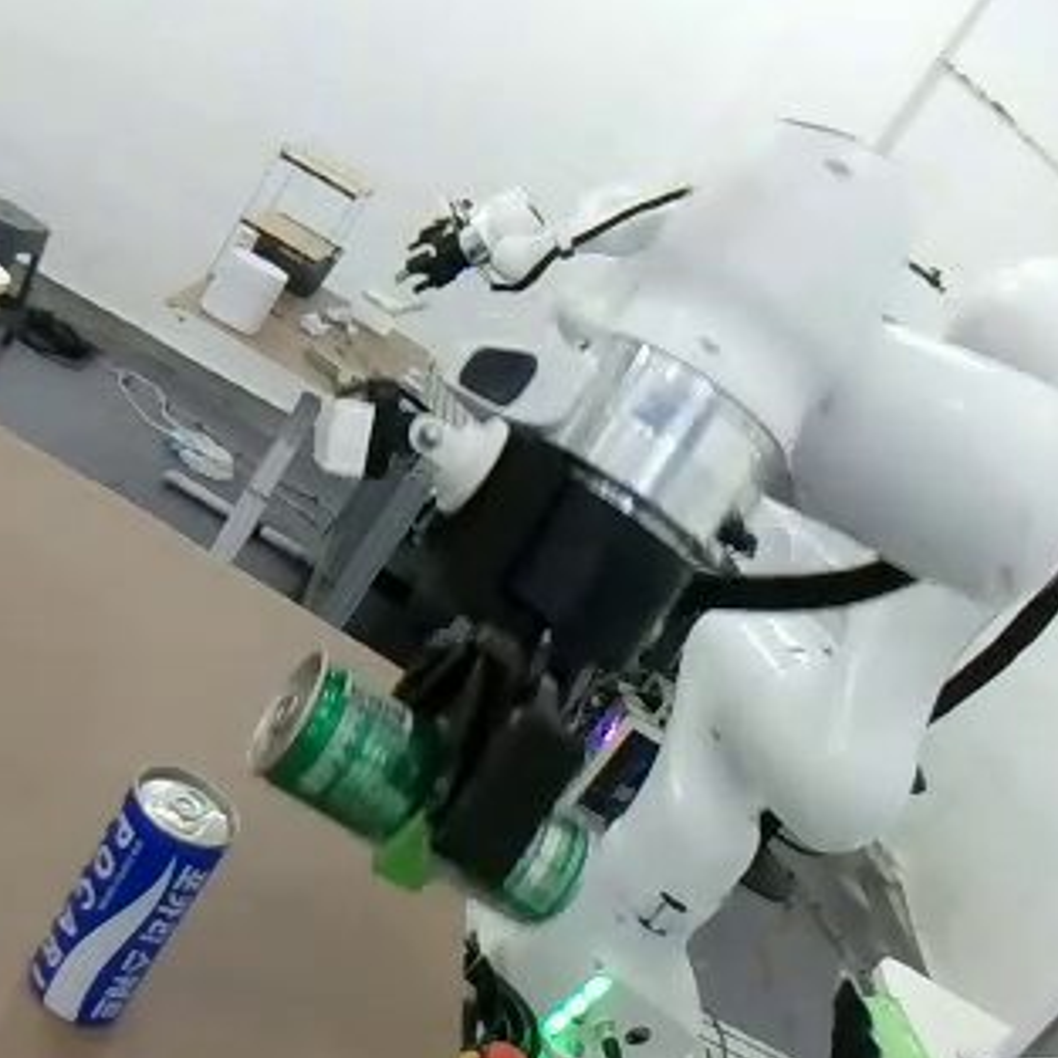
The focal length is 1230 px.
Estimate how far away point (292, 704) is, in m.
0.448
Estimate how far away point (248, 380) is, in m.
3.905
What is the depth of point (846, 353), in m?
0.424
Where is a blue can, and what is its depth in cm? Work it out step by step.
Position in the image: (170, 833)
Opposite edges: (85, 870), (178, 926)
Span in pixels = √((178 - 85)² + (926 - 870)²) = 109 px
Physical span ≈ 4.9 cm
Distance from the camera = focal length × physical span / span in pixels = 1230 × 4.9 / 109 = 55.3 cm
